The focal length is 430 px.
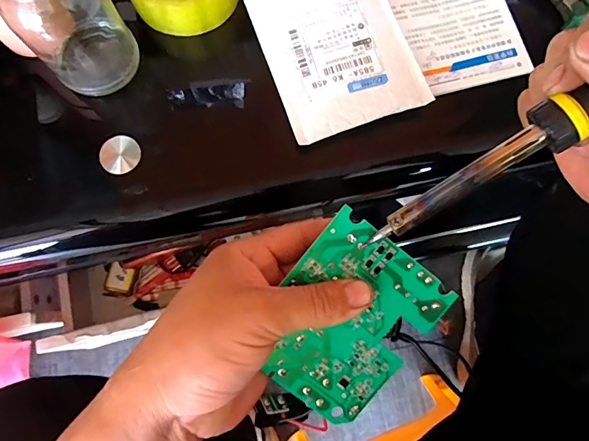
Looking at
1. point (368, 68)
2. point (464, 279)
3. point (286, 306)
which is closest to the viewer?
point (286, 306)

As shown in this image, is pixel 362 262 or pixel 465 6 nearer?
pixel 362 262

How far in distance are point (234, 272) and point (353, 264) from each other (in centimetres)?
6.5

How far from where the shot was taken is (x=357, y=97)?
367 mm

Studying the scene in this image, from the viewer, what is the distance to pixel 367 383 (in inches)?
9.80

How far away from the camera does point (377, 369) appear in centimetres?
24.7

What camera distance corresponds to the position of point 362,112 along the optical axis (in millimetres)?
366

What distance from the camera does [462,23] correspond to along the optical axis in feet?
1.31

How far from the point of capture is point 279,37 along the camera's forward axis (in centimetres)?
38.9

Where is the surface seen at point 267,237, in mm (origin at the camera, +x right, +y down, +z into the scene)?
(-16, 10, 255)

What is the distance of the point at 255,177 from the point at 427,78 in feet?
1.24

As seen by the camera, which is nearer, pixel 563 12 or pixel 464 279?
pixel 563 12

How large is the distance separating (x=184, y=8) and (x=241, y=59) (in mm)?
109

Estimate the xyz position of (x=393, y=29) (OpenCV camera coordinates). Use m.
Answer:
(0.091, -0.176, 0.383)

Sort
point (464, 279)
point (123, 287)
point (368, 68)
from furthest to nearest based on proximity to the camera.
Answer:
point (464, 279) > point (123, 287) > point (368, 68)

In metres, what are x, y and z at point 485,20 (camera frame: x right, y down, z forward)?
(0.184, -0.193, 0.398)

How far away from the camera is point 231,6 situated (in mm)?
400

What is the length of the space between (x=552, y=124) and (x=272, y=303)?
0.504 ft

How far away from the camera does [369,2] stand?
38.6 centimetres

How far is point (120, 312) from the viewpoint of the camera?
2.031ft

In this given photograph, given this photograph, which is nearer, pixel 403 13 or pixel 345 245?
pixel 345 245

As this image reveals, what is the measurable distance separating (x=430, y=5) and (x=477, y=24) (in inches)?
1.91
